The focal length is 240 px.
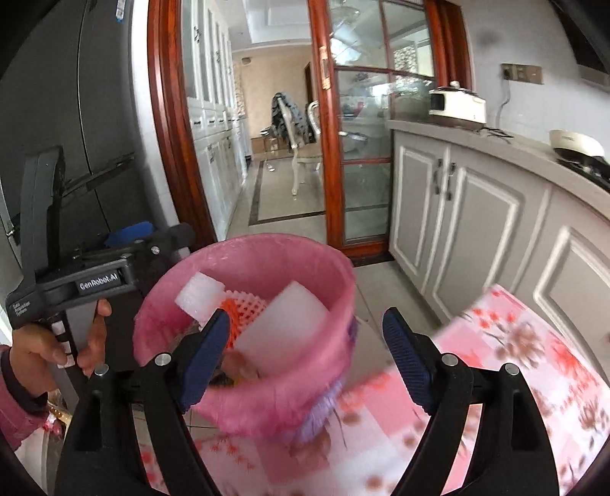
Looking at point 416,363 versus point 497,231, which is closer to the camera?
point 416,363

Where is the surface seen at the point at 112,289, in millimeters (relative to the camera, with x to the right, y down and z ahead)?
(-121, 23, 108)

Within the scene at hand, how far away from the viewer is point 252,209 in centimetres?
223.1

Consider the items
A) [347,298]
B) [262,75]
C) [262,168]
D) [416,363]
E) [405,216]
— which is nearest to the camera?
[416,363]

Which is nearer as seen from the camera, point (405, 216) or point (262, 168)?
point (405, 216)

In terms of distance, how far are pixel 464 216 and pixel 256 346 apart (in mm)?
694

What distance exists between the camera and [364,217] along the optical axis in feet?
4.381

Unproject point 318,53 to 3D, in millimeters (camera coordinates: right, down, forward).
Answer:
(53, -897, 782)

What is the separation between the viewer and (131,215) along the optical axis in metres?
0.733

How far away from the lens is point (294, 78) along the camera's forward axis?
13.929 ft

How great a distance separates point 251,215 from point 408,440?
2121 mm

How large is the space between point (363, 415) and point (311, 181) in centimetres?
289.1

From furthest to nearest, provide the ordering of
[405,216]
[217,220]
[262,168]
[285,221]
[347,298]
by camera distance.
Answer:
[262,168] → [285,221] → [217,220] → [405,216] → [347,298]

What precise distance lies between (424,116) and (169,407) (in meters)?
1.474

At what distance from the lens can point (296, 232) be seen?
1769 mm

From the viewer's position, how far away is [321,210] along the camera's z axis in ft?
6.777

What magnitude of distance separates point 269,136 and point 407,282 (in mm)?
4781

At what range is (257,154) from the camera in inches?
192.50

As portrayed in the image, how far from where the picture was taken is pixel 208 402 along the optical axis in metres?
0.138

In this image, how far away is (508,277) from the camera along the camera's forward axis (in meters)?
0.448

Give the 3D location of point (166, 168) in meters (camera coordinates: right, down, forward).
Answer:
(-0.635, -0.376, 0.875)

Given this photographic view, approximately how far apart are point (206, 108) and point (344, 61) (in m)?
1.059

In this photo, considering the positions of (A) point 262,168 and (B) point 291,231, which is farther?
(A) point 262,168
